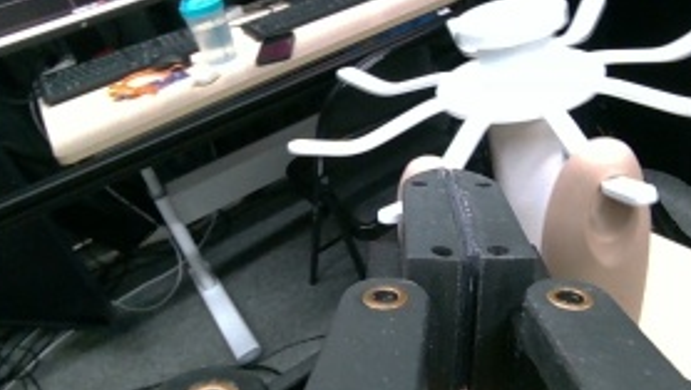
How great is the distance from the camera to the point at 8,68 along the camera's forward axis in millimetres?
1432

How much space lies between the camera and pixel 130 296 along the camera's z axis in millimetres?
1887

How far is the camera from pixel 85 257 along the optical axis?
2.106 meters

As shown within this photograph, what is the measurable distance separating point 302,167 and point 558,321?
137.5cm

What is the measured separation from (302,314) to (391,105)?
0.737 metres

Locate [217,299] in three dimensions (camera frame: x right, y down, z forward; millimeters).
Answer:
(-387, 323, 1709)

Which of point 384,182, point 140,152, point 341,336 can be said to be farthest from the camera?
point 384,182

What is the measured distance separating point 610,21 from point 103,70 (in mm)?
1288

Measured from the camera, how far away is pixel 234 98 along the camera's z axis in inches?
41.62

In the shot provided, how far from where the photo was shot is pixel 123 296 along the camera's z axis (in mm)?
1898

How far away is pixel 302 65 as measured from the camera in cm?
118.2

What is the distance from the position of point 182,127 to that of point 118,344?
3.296ft

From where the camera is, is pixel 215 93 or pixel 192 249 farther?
pixel 192 249

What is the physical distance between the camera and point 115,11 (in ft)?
4.642

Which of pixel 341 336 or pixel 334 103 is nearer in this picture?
pixel 341 336

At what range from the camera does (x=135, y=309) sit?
1.821 metres

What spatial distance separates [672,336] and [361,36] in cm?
96.4

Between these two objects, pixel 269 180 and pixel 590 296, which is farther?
pixel 269 180

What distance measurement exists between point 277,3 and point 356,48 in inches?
21.15

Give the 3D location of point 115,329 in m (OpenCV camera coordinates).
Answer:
(-0.714, 0.424, 1.771)

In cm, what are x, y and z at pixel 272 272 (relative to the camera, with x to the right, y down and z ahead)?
(-23.4, 25.5, 180.9)

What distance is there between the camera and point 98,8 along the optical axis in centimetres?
139.8

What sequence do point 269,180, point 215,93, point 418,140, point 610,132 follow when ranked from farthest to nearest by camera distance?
point 269,180
point 610,132
point 418,140
point 215,93
